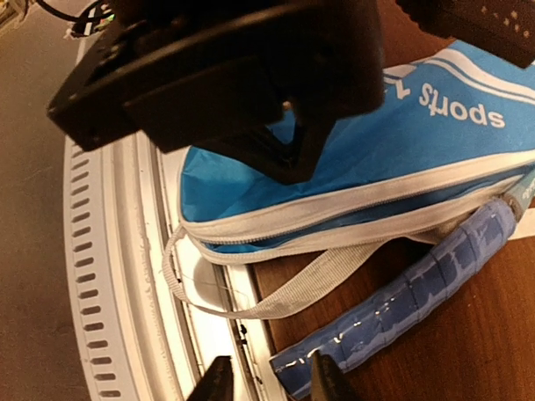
Looking down the gripper's axis, the fingertips are behind the blue handle by 37 millimetres.
Compared with the fingertips, the blue handle sits off to the side by 61 millimetres to the right.
